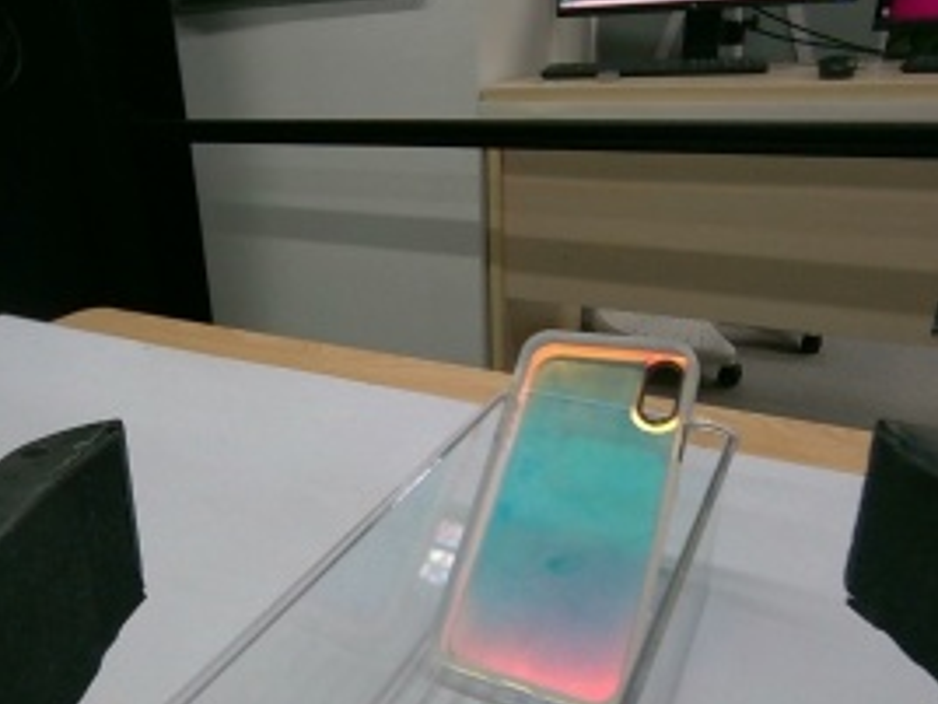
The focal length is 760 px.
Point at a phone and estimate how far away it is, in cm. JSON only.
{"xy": [565, 544], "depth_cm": 28.7}
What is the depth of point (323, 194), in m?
1.655
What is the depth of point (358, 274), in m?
1.699
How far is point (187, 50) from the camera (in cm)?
165.1
